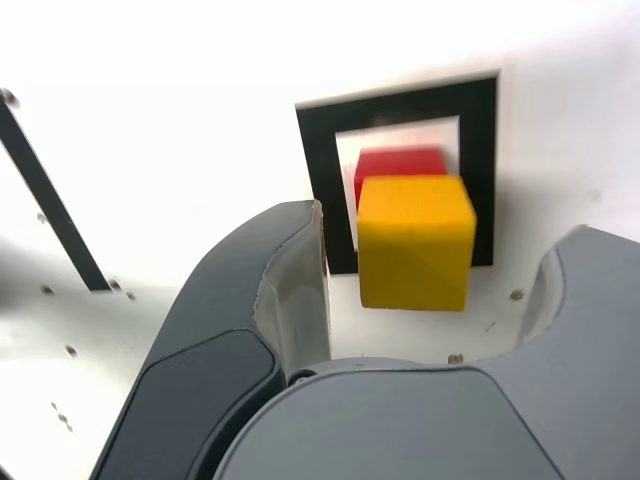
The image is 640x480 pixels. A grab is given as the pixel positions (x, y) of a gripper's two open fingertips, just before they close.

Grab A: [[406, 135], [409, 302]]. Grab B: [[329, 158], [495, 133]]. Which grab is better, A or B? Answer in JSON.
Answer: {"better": "A", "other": "slips"}

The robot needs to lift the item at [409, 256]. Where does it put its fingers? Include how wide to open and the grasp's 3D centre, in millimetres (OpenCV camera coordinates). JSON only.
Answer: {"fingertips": [[339, 228], [487, 227]], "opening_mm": 64, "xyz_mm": [41, -6, 172]}

